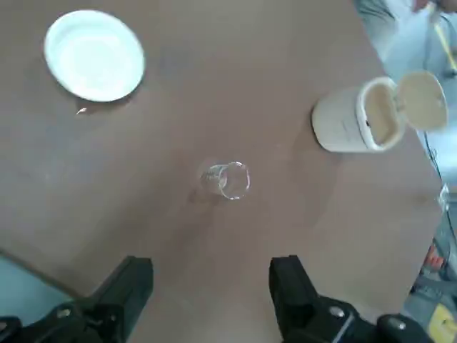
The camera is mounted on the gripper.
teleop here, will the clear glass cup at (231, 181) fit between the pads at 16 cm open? yep
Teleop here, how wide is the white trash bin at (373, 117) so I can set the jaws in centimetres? approximately 13.2 cm
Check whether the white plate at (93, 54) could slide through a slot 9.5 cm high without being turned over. yep
